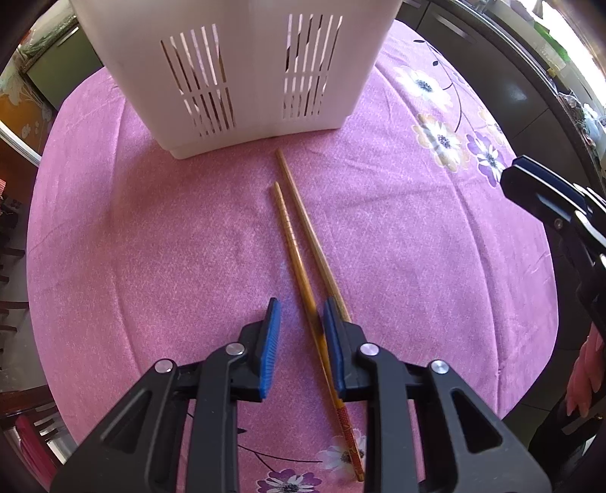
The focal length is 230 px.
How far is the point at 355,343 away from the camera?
3.23 inches

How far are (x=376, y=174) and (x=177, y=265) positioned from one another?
0.146 metres

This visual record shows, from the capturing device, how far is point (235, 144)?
0.483ft

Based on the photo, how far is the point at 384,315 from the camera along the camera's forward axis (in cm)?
13.4

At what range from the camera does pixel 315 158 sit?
15.1cm

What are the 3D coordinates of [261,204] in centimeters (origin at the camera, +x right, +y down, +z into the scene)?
(-2.4, -2.7, 14.1)

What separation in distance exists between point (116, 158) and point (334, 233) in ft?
0.620

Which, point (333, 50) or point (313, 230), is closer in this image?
point (333, 50)

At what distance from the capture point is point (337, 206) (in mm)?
145

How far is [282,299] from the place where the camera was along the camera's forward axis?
13.1cm

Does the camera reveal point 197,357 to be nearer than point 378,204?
Yes

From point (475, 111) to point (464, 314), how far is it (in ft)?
0.804

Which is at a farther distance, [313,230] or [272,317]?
[313,230]

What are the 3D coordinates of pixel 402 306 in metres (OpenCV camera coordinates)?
(0.066, 0.037, 0.136)

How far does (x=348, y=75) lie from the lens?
0.102 metres

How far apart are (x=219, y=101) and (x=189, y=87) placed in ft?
0.067

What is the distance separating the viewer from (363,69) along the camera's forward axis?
3.84 inches

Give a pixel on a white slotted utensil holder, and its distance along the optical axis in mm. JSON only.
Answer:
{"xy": [242, 68], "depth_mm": 83}
